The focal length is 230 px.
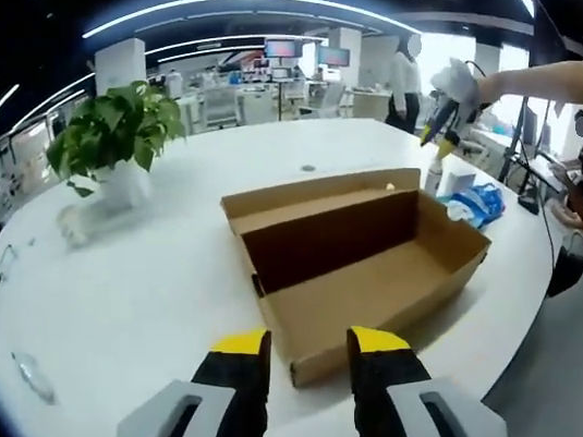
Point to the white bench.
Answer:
(118, 295)

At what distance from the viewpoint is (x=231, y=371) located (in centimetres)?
7.0

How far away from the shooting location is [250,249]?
0.847 feet

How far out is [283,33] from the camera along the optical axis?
4892mm

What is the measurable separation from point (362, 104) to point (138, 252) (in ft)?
14.322

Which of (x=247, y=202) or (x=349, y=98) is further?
(x=349, y=98)

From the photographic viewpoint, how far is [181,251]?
35.4 cm

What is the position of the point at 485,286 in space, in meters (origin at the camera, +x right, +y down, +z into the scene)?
(0.314, 0.108, 0.263)

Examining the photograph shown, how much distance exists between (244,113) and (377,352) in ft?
10.489

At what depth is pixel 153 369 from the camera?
0.190 meters

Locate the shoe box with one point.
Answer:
[357, 263]

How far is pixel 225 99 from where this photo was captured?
2.714 metres

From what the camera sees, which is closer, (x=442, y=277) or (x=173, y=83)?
(x=442, y=277)

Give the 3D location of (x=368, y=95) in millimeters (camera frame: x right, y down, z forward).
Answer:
(1270, -2119, 3357)

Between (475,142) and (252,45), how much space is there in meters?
5.950

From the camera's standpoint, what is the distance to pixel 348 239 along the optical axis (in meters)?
0.314

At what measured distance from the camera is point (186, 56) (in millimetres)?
4687

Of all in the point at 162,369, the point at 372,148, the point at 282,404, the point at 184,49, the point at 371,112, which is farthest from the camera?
the point at 184,49

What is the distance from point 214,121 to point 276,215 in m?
2.920
